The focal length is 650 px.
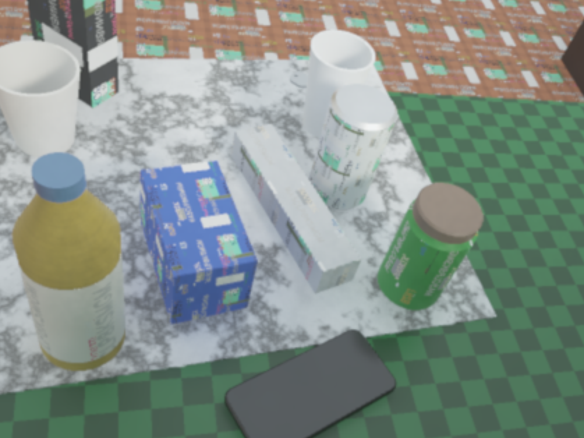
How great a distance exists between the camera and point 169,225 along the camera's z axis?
0.55 meters

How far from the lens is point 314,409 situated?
0.53 m

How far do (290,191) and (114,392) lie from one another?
251mm

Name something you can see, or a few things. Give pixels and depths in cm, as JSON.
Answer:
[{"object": "box", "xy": [294, 208], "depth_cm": 63.5}, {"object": "bottle", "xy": [71, 267], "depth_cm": 42.7}, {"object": "jar", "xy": [429, 246], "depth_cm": 54.8}, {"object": "cup", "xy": [34, 76], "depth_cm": 66.6}]

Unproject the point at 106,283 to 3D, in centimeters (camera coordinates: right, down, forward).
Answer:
(-12.9, 4.6, 45.9)

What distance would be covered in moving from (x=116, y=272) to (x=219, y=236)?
0.11 meters

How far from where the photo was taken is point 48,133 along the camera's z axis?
64.3 centimetres

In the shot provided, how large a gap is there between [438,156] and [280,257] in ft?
0.86

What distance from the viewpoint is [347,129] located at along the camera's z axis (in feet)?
2.00

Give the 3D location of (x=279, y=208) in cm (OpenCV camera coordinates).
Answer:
(-1.2, -1.0, 64.0)

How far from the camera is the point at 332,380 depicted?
1.816 ft

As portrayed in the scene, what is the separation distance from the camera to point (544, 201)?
76.7 cm

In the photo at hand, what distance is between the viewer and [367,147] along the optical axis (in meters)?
0.62

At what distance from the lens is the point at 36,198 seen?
0.42 metres

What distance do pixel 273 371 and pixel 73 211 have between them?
22.6 centimetres
